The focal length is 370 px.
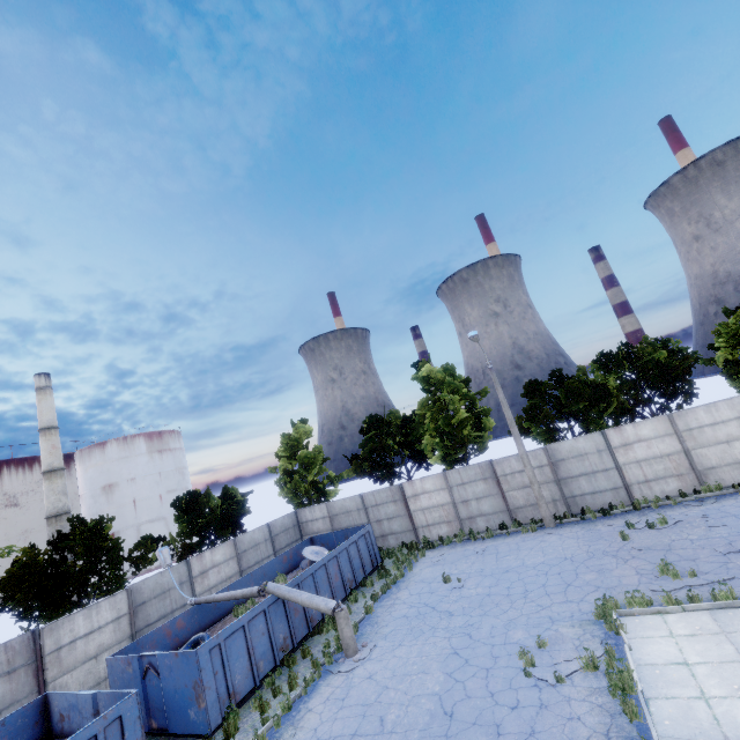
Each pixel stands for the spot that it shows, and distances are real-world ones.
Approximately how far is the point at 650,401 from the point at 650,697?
18.7 m

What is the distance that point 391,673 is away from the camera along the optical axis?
35.2 feet

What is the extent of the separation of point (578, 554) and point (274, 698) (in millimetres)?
11963

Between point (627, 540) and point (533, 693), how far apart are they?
883 cm

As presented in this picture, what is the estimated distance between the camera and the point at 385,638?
12.7m

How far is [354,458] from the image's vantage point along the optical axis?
31.0 m

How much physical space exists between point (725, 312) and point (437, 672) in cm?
2497

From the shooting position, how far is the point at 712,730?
21.0 feet

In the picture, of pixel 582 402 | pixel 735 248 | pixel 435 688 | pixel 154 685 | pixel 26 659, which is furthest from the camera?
pixel 735 248

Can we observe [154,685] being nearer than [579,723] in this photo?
No

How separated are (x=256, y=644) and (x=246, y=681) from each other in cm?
96

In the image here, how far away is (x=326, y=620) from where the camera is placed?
15.3 metres

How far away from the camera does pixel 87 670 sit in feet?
45.2

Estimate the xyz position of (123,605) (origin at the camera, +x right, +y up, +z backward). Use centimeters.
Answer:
(-1026, -978, -1538)

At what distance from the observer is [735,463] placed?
16.6 metres

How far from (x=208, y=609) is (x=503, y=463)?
1590cm

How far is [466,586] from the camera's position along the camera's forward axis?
14828 mm

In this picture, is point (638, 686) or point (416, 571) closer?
point (638, 686)

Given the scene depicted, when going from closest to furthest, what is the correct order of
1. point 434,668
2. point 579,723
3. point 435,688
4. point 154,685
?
point 579,723, point 435,688, point 434,668, point 154,685

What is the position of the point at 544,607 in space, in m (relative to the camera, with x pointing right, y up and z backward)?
(5.49, -7.50, -11.68)

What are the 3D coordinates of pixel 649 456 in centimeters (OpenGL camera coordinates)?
(1357, -419, -1798)

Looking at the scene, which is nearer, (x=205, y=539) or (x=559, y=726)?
(x=559, y=726)

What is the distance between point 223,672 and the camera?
1111 centimetres
